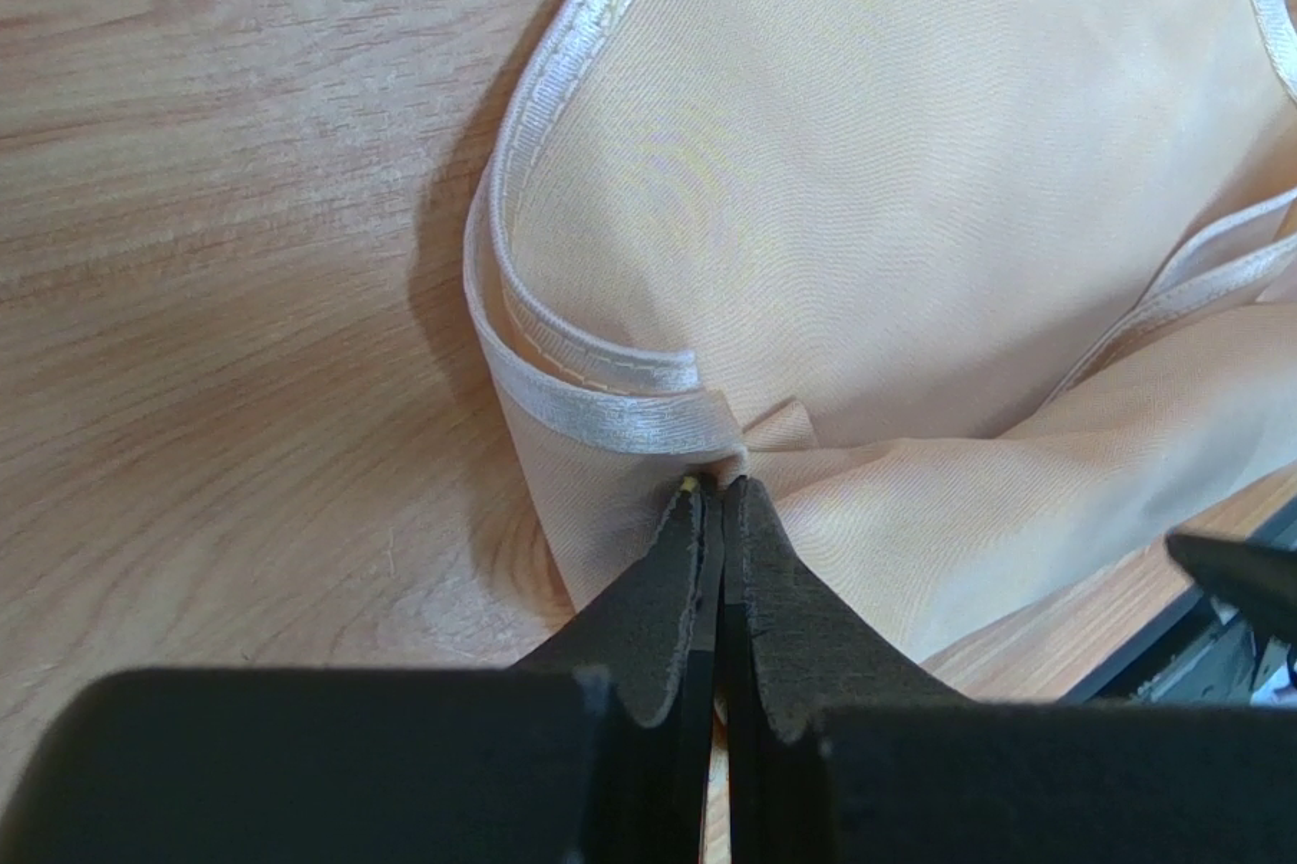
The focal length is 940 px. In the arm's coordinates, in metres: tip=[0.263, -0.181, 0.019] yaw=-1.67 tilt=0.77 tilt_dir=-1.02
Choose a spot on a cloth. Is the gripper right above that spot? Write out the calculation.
Cloth: at (921, 167)
Where the gripper would land: (670, 462)
Error right in the picture ≈ 0.055 m
Error up in the picture ≈ 0.044 m
Picture right, in the arm's axes = (cos(yaw), sin(yaw)) = (cos(-1.67), sin(-1.67)) = (-0.099, -0.995)
Picture up, in the arm's axes = (-sin(yaw), cos(yaw)) = (0.995, -0.099)
Move = error right * picture right + error up * picture up = 0.055 * (-0.099, -0.995) + 0.044 * (0.995, -0.099) = (0.038, -0.059) m
Goal = tip + move = (0.263, -0.181) + (0.038, -0.059) = (0.301, -0.240) m
Distance to move = sqrt(0.038^2 + (-0.059)^2) = 0.070 m
Lined up (within 0.02 m)? 0.070 >= 0.02, so no
